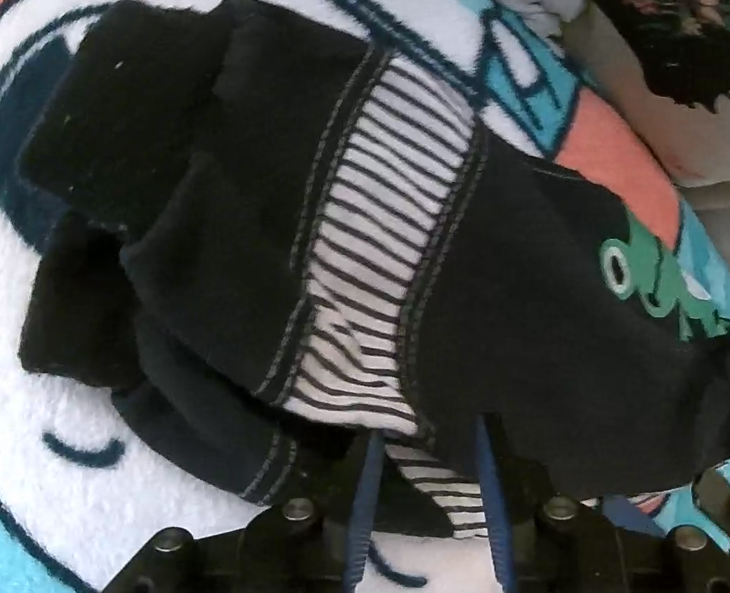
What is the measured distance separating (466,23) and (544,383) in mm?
168

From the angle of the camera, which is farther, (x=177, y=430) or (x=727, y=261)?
(x=727, y=261)

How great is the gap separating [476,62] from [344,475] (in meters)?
0.177

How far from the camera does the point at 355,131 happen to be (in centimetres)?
12.1

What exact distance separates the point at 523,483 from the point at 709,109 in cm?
20.8

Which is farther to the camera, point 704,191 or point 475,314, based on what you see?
point 704,191

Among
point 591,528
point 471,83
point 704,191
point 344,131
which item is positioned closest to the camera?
point 591,528

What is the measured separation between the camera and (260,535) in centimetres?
6.9

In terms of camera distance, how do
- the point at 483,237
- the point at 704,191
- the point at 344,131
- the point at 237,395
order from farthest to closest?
the point at 704,191 → the point at 483,237 → the point at 344,131 → the point at 237,395

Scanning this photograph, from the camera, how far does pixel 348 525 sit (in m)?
0.073

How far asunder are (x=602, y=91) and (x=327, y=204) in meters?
0.209

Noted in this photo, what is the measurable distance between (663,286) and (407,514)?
199mm

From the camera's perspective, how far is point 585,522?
0.064m

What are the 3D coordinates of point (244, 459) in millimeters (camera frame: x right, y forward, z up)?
(-31, 98, -39)

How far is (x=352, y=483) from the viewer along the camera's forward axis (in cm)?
8.5

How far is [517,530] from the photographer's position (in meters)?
0.068

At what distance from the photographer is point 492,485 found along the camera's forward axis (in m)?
0.085

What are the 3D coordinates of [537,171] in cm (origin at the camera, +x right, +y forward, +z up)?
(7.4, 17.2, 5.5)

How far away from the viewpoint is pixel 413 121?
0.130 m

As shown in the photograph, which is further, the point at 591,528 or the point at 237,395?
the point at 237,395

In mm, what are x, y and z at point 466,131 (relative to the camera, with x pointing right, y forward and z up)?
(34, 140, 58)

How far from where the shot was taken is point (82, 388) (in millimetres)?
106

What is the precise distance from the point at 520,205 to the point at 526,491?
107 millimetres
